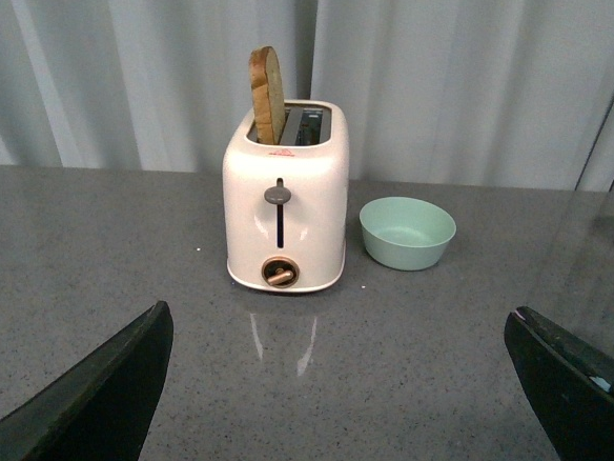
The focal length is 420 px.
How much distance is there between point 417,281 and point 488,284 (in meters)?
0.084

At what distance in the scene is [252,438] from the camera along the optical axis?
326mm

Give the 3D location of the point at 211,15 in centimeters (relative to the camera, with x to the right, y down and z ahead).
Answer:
(-13.9, -31.5, 60.9)

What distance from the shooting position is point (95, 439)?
6.9 cm

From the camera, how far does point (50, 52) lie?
2.055 feet

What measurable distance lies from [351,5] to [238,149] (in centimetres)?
32.2

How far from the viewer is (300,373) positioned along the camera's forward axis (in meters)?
0.382

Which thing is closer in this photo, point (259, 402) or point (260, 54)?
point (259, 402)

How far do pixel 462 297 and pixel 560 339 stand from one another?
1.374 feet

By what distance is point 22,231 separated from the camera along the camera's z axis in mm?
574

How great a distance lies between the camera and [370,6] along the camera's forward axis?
1.917 ft

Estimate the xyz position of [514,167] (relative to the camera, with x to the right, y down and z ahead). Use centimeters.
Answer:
(35.3, -10.6, 71.6)

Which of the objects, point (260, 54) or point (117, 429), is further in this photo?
point (260, 54)

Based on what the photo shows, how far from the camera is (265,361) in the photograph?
0.391m

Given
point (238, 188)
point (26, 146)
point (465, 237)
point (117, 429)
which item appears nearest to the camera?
point (117, 429)

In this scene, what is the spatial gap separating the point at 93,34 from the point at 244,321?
0.511 m

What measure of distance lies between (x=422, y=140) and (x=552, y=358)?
0.652 m

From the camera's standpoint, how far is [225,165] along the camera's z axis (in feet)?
1.314

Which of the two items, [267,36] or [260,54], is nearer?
[260,54]

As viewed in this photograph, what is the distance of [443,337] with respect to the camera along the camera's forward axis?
427mm

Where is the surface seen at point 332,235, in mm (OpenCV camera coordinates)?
(26, 5, 426)

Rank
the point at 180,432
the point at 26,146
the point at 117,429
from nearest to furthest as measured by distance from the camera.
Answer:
1. the point at 117,429
2. the point at 180,432
3. the point at 26,146

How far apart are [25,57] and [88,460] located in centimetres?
77.6
